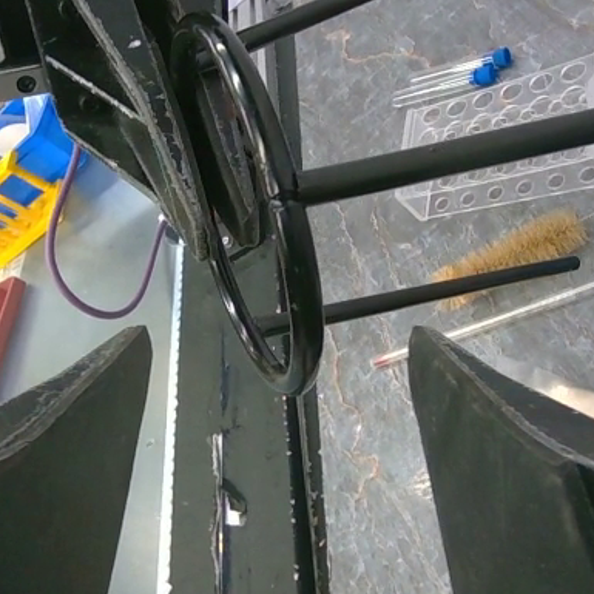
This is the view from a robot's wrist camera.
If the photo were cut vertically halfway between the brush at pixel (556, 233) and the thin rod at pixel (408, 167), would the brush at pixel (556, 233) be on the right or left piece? right
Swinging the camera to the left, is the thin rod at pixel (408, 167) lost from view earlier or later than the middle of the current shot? earlier
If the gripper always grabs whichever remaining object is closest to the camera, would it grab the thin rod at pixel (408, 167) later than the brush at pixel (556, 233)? no
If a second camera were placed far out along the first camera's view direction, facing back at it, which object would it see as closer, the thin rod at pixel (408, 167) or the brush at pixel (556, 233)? the brush
